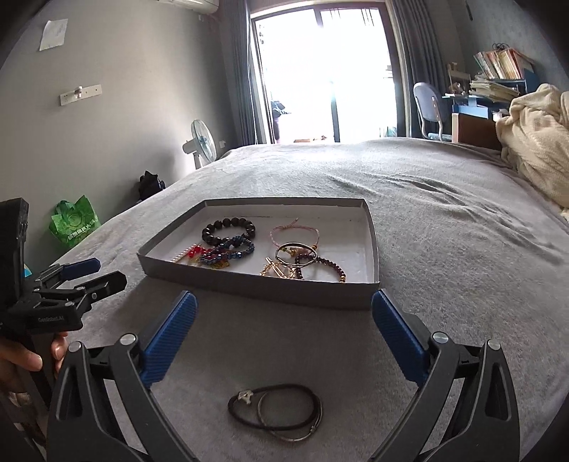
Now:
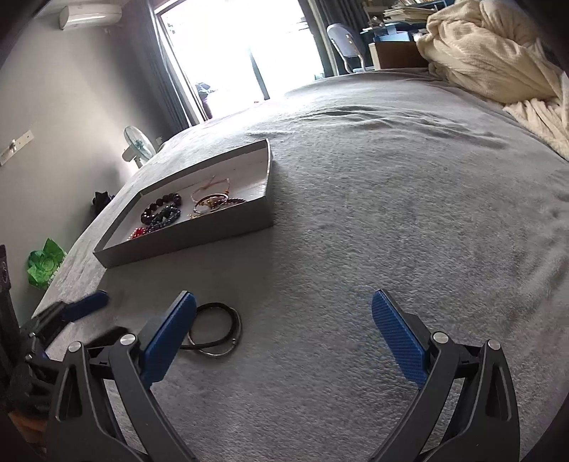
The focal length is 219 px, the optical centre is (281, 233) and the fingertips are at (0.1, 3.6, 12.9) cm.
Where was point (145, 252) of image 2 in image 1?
[203, 283]
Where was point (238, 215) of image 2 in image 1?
[335, 291]
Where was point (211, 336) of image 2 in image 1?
[286, 419]
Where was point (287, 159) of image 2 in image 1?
[380, 228]
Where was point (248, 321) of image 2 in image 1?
[332, 412]
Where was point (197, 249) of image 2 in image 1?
[277, 308]
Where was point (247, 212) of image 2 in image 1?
[347, 292]
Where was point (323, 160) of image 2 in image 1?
[418, 245]
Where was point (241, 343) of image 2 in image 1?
[319, 432]
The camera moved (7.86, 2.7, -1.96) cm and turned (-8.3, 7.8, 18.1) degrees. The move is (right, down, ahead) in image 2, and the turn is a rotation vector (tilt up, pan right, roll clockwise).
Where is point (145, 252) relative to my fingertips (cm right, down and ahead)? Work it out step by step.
In image 1: (203, 283)
Lens distortion: too large to triangulate
Depth ≈ 23.8 cm
Right of the camera ≈ -17.3 cm
Down from the camera ≈ 2.5 cm
From the fingertips = (right, down, depth) − fingertips = (-17.3, 2.5, 23.8) − (0.1, 3.6, 12.9) = (-17.4, -1.1, 10.9) cm
Between the fingers? no
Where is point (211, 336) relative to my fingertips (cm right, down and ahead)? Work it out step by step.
In image 1: (286, 419)
Lens distortion: too large to triangulate
Depth ≈ 14.4 cm
Right of the camera ≈ -5.2 cm
Down from the camera ≈ 7.7 cm
From the fingertips = (right, down, depth) − fingertips = (-5.2, 7.7, 14.4) − (0.1, 3.6, 12.9) = (-5.3, 4.1, 1.5) cm
Between the fingers? no
